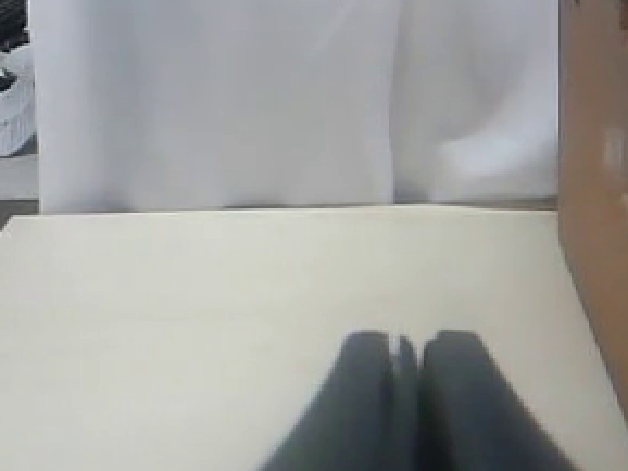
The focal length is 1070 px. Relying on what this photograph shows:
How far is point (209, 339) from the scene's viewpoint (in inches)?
22.69

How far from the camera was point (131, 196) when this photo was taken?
72.7cm

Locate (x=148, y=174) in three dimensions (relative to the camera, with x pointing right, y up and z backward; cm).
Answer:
(-10.8, 4.1, -72.0)

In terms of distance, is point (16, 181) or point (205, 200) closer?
point (205, 200)

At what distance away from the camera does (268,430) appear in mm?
490

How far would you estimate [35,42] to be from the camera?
685mm

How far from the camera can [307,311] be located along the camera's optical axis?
594mm

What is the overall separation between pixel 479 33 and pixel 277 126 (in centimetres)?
14.4

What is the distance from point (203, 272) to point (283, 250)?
0.169 feet

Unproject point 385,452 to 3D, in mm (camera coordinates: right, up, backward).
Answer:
(6, -18, -92)

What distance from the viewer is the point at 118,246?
0.685 m

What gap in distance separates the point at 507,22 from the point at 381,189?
140 mm

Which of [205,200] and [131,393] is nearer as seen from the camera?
[131,393]

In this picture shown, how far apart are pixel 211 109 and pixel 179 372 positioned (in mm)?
209

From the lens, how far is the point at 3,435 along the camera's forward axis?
51.6 cm

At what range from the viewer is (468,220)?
679mm

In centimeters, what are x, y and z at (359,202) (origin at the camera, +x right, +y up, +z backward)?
(3.1, 2.2, -71.7)

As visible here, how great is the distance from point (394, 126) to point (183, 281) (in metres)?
0.172

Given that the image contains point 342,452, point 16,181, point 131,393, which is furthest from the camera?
point 16,181

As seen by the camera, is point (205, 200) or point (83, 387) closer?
point (83, 387)

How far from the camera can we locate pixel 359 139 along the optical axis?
0.698 meters

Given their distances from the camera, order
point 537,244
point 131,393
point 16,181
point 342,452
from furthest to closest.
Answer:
1. point 16,181
2. point 537,244
3. point 131,393
4. point 342,452

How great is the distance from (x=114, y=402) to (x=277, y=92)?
0.242 m
